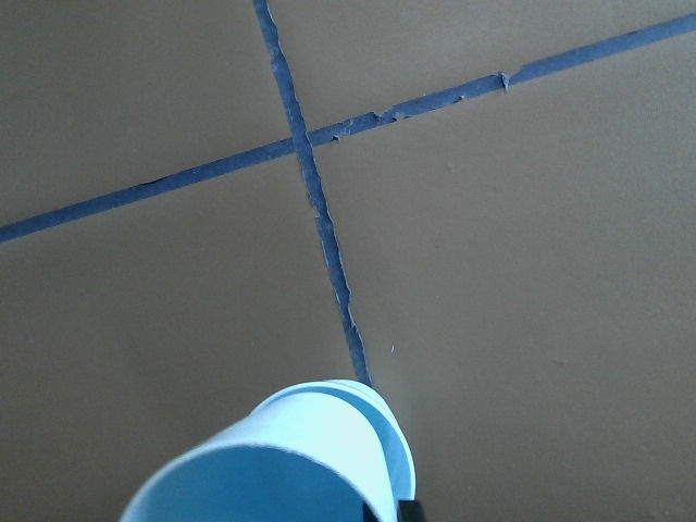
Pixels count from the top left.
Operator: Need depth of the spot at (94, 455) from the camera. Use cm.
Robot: 30.2 cm.
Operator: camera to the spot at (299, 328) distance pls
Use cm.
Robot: 29.6 cm.
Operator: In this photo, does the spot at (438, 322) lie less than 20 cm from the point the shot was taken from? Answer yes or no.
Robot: No.
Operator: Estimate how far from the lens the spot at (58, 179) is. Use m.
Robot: 0.320 m.
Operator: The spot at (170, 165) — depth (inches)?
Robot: 12.3 in.
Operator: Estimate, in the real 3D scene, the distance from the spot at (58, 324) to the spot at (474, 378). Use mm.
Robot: 254 mm.
